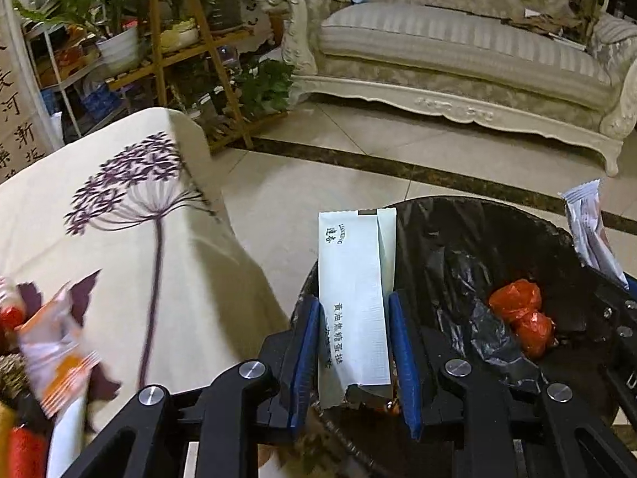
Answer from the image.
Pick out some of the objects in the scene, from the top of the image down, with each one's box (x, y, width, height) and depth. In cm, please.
1. green potted plant: [233, 59, 62, 60]; 124.0 cm
2. orange plastic wrapper: [488, 279, 54, 46]; 29.6 cm
3. red crumpled wrapper: [488, 279, 66, 81]; 29.4 cm
4. orange plastic wrapper: [511, 311, 43, 49]; 27.6 cm

